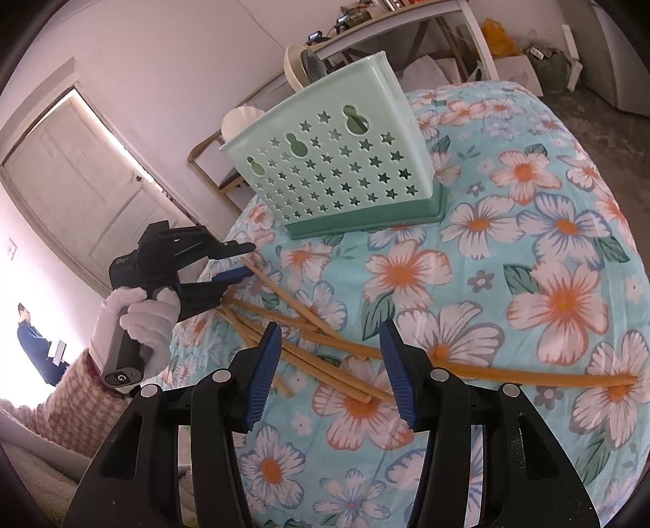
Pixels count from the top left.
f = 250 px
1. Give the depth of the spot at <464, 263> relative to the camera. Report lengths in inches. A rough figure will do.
6 inches
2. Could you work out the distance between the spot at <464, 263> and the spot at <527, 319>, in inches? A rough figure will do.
2 inches
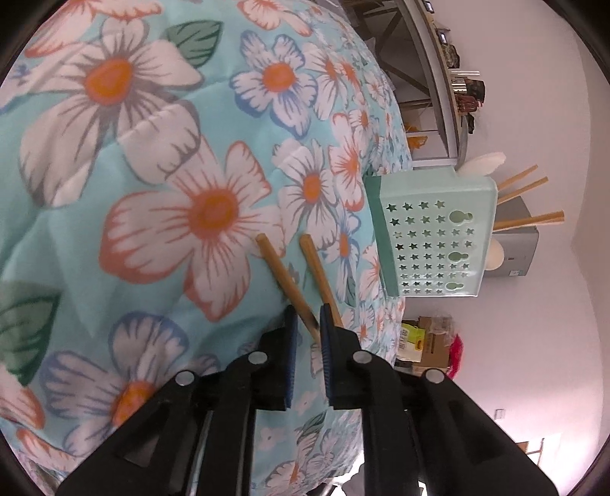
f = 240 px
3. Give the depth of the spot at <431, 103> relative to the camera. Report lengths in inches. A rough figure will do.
49 inches
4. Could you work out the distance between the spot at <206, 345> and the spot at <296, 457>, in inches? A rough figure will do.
5 inches
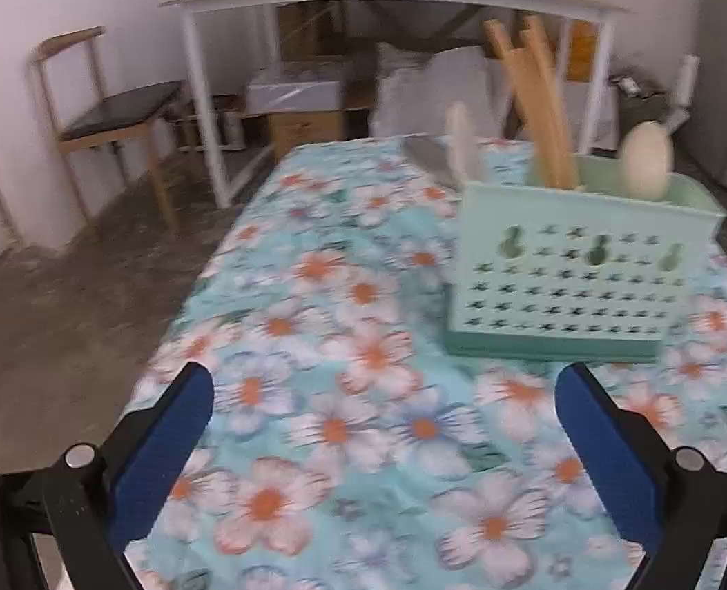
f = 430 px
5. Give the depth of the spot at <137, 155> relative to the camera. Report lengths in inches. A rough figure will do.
60 inches
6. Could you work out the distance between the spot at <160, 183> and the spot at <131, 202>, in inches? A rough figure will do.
16 inches
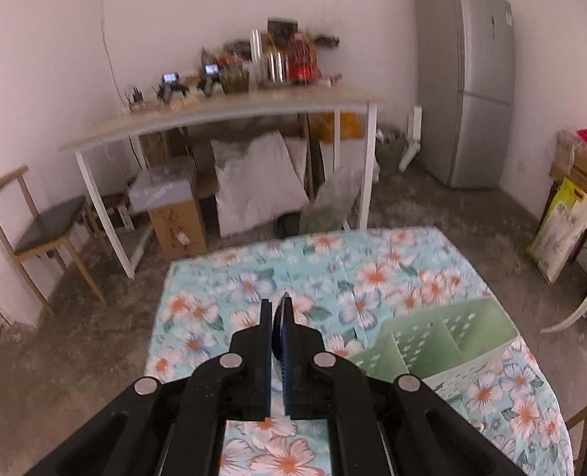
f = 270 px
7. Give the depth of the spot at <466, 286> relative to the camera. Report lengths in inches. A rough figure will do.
15 inches
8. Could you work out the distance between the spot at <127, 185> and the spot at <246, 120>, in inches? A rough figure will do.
41 inches
